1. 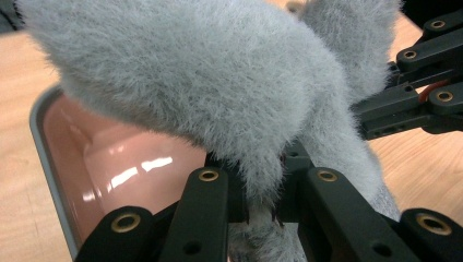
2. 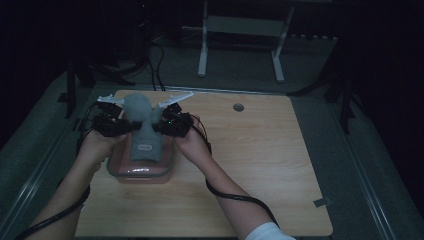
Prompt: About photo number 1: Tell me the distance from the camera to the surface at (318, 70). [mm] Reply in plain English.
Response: It's about 105 mm away.

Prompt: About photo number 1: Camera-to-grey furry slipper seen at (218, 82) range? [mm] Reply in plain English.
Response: Estimated at 88 mm.

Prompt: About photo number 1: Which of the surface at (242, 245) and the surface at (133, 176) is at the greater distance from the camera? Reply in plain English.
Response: The surface at (133, 176) is deeper.

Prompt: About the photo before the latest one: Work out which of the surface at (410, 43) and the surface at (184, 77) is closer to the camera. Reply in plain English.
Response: It's the surface at (184, 77).

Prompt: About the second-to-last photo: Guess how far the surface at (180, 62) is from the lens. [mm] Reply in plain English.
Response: Its depth is about 81 mm.

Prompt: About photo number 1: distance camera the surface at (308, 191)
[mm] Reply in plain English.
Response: Depth: 68 mm.

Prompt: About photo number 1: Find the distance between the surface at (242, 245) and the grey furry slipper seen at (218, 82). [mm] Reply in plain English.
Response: approx 64 mm

